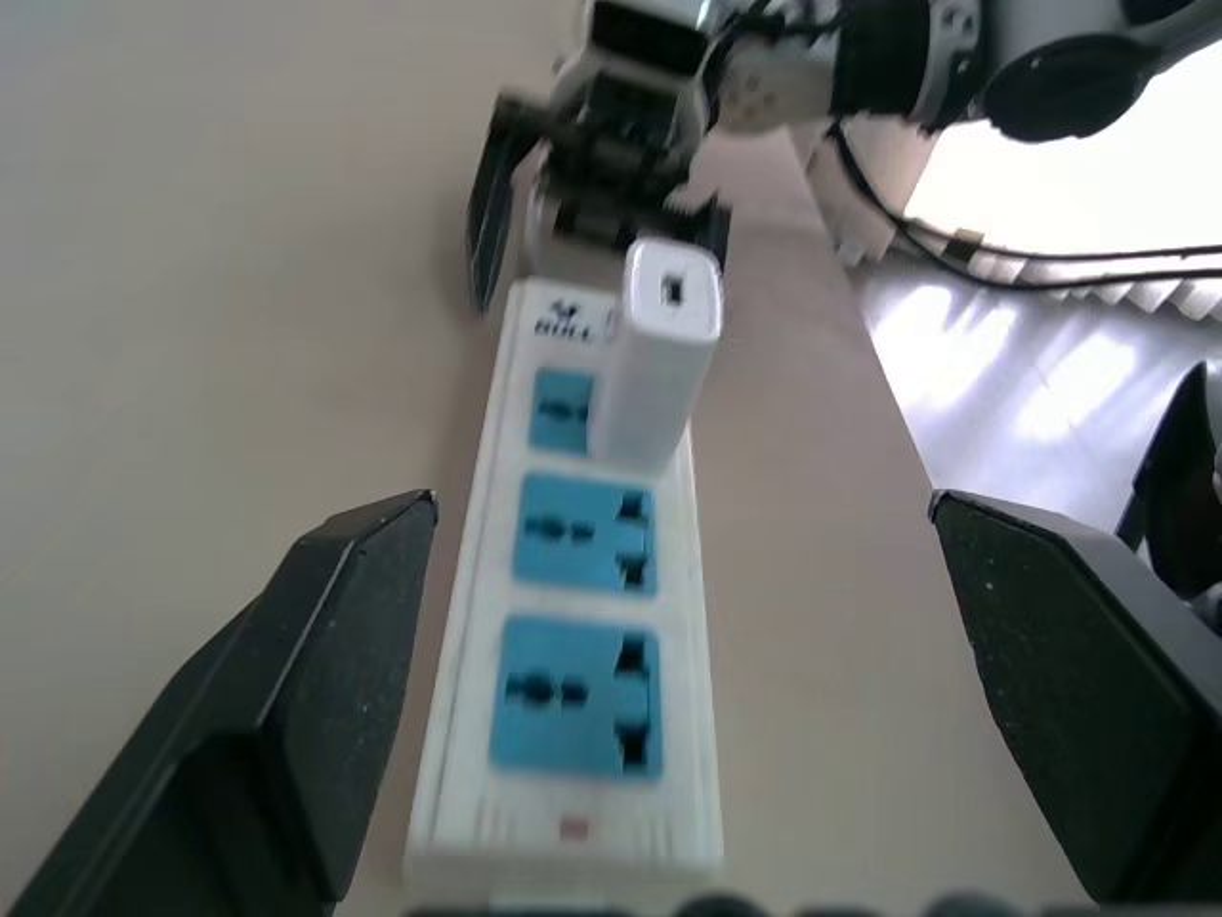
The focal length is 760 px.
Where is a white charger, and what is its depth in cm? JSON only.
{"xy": [663, 333], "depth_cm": 16.9}
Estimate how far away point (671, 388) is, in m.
0.18
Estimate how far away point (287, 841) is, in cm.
6.6
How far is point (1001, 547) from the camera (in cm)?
8.5
